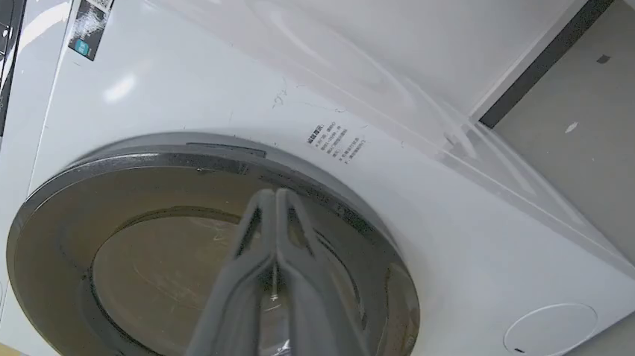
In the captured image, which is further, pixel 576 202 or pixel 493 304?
pixel 576 202

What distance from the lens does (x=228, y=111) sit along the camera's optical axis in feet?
1.056

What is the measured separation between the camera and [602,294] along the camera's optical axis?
46.7 centimetres

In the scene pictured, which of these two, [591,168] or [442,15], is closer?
[591,168]

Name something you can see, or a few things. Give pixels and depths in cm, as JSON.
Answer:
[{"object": "door", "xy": [127, 272], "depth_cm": 46.5}]

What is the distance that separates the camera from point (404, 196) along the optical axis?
0.377 m

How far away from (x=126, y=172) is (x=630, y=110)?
76.3 cm

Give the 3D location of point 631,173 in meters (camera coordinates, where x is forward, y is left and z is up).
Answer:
(0.601, -0.470, 0.006)

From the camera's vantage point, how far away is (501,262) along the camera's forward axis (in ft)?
1.411

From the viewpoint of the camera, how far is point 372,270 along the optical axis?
1.241 feet

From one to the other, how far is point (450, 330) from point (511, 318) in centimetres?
7.4

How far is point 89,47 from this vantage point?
0.288 meters

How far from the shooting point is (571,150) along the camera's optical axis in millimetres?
708

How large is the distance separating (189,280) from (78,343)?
173mm

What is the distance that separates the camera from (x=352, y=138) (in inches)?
13.40

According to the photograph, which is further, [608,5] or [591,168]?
[608,5]

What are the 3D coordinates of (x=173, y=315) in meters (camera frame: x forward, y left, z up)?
(0.526, 0.216, -0.207)

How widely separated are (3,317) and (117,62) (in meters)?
0.467
